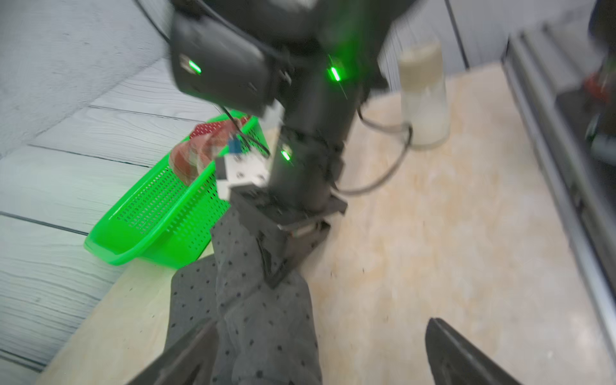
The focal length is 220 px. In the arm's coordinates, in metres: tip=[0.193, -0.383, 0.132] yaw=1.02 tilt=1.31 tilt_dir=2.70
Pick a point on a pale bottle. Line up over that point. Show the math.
Pale bottle: pixel (423, 100)
Spot straight below the gripper: (376, 377)
Error right in the image ≈ 0.131 m
Error up in the image ≈ 0.245 m
Image right, in the arm's axes = (cos(yaw), sin(yaw)) = (cos(1.02), sin(1.02)) = (0.523, 0.852)
Image up, in the arm's axes = (-sin(yaw), cos(yaw)) = (-0.852, 0.523)
Move = error right · image right + error up · image up = 0.131 · (0.523, 0.852) + 0.245 · (-0.852, 0.523) = (-0.140, 0.240) m
Goal = tip + move = (0.193, -0.383) + (-0.140, 0.240) = (0.053, -0.143) m
Length of the move = √((-0.140)² + 0.240²) = 0.278 m
Lined up before the move (within 0.02 m)? 0.278 ≥ 0.02, so no
